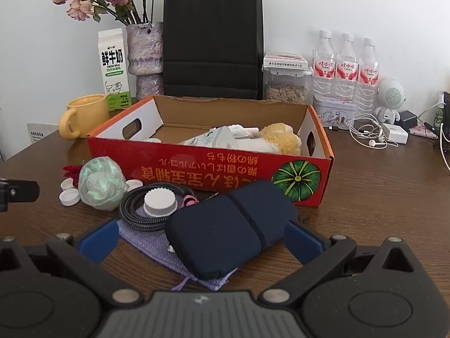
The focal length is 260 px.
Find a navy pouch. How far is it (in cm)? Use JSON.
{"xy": [229, 228], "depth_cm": 22.0}
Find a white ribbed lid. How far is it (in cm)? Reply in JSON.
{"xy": [161, 202], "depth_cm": 28.9}
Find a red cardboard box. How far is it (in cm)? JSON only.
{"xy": [202, 166], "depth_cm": 30.9}
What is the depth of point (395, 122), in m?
0.546
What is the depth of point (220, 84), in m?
0.621
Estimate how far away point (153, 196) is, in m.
0.298
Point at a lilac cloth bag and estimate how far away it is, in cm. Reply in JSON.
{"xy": [147, 242], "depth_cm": 25.2}
